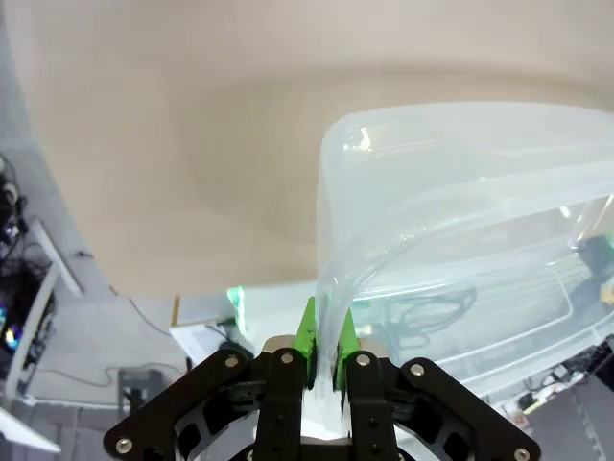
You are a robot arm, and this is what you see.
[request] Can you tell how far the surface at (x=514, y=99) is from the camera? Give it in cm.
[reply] 21.8 cm
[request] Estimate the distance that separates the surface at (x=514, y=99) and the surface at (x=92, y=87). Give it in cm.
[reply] 29.7 cm
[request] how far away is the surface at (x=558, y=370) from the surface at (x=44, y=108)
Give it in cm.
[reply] 119.5 cm
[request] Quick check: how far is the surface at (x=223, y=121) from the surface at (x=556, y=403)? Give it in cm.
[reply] 334.9 cm
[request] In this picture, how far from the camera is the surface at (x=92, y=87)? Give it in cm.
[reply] 17.8 cm
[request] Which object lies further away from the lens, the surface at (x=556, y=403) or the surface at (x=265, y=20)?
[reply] the surface at (x=556, y=403)
